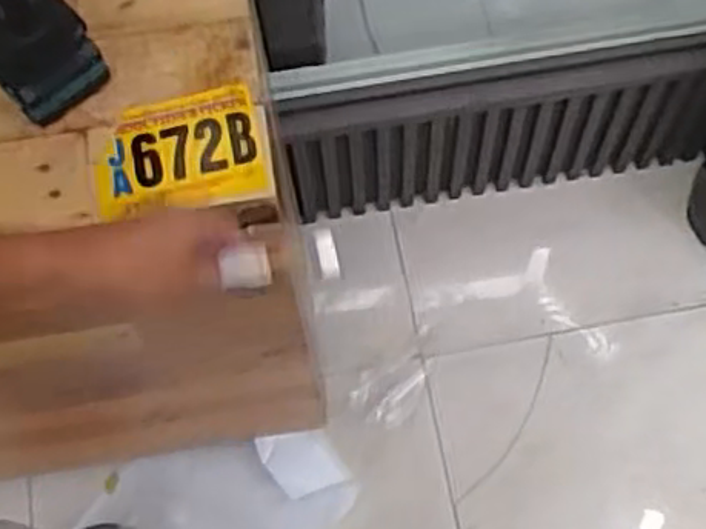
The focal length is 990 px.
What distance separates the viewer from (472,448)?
142.0cm

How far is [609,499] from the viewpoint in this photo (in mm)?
1372

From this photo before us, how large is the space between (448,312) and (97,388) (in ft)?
2.07

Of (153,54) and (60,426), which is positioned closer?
(153,54)

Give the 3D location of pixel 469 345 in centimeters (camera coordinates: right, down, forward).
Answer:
(17.6, 12.2, 149.0)

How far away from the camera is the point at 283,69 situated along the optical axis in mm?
1377

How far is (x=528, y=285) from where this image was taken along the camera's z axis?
1506mm

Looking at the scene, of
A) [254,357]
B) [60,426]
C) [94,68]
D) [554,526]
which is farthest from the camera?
[554,526]

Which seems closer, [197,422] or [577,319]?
[197,422]

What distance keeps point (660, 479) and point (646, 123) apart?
52.5cm

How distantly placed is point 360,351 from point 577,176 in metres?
0.44

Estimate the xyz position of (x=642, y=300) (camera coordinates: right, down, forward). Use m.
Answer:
(0.436, 0.055, 1.479)

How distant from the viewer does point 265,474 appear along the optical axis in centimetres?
137.4

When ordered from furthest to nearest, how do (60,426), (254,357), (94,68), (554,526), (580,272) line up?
1. (580,272)
2. (554,526)
3. (60,426)
4. (254,357)
5. (94,68)

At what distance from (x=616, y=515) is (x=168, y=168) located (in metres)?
0.85

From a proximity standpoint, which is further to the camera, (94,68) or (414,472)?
(414,472)

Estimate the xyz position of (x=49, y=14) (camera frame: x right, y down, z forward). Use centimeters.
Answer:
(-22.8, -18.9, 76.0)

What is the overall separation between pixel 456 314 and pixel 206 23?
74.4cm

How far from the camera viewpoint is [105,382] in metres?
1.02

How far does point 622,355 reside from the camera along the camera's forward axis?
57.40 inches

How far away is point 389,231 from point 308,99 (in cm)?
31.3

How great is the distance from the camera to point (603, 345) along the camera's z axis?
146.7 cm

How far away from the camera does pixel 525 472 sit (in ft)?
4.60
